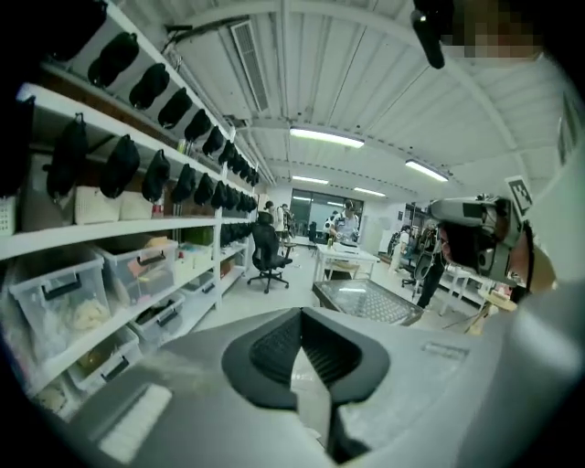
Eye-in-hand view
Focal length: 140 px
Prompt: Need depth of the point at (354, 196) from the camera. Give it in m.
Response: The point at (354, 196) sits about 4.47 m away.

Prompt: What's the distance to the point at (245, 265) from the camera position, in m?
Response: Somewhere near 2.27 m.

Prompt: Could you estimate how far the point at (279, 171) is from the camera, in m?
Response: It's about 4.06 m away.

